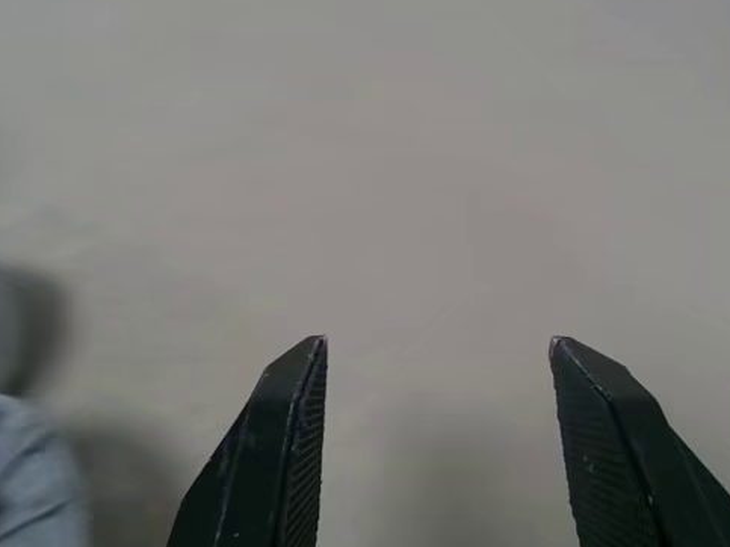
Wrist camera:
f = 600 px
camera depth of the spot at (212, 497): 0.07 m
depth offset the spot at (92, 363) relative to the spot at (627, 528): 0.10 m
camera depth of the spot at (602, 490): 0.08 m
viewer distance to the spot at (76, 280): 0.19 m
